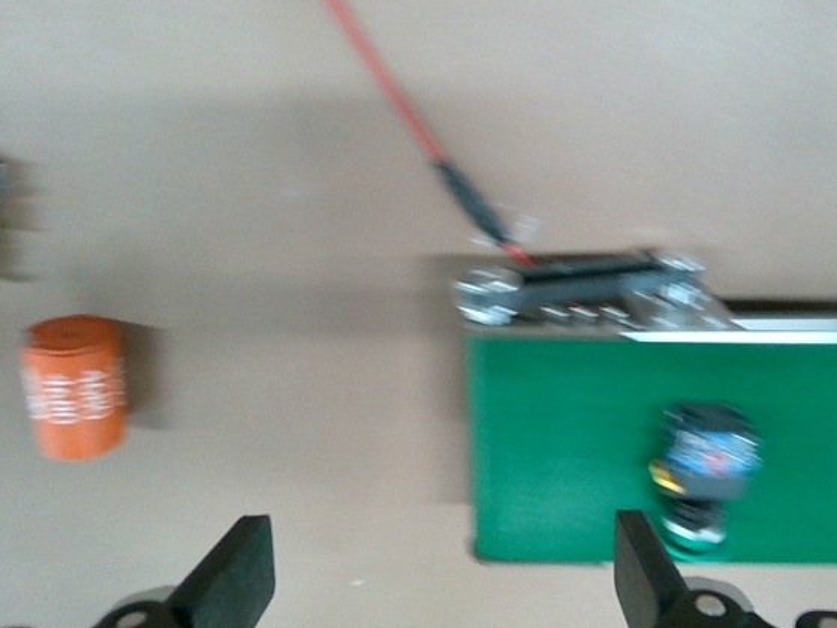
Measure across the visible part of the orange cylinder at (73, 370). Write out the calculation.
True size ~ 8.8 cm
Opposite edges: (70, 317), (78, 459)
Size in the image = sqrt((78 - 70)**2 + (459 - 317)**2) = 142 px
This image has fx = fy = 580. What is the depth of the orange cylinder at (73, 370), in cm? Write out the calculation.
Distance = focal length * true size / size in the image = 580 * 8.8 / 142 = 35.9 cm
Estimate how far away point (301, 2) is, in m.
0.28
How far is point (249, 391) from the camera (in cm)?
38.1
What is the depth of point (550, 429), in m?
0.30
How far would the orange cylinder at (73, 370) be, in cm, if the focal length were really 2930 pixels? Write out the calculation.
Distance = focal length * true size / size in the image = 2930 * 8.8 / 142 = 181.6 cm
